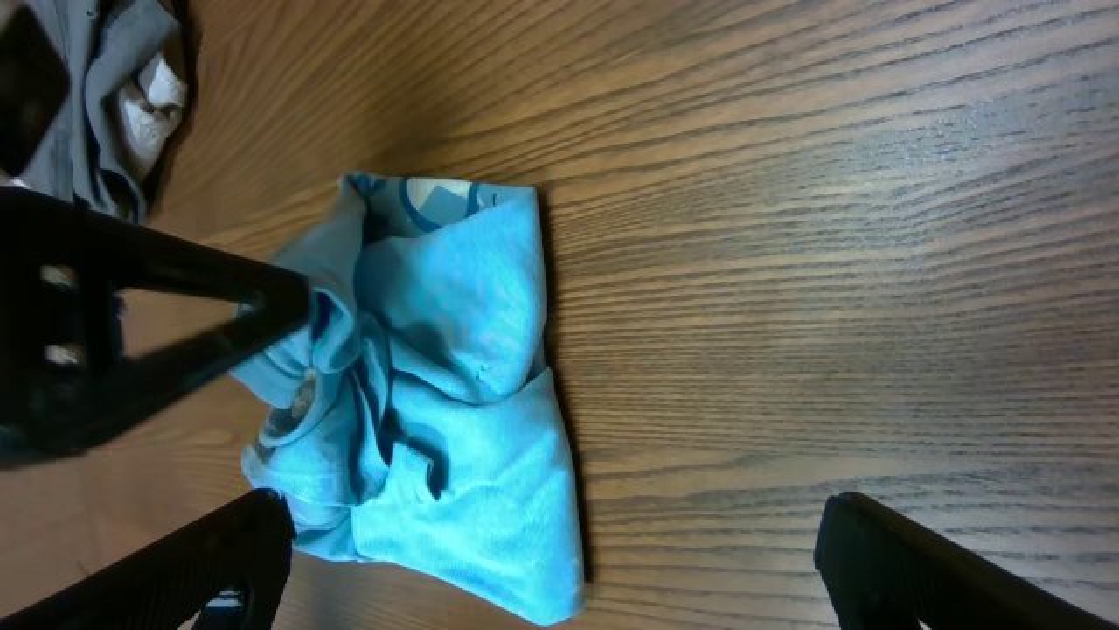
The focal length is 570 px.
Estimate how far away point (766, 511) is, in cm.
22.1
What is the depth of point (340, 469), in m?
0.265
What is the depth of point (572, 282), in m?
0.258
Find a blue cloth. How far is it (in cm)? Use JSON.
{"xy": [410, 452], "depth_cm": 27.4}
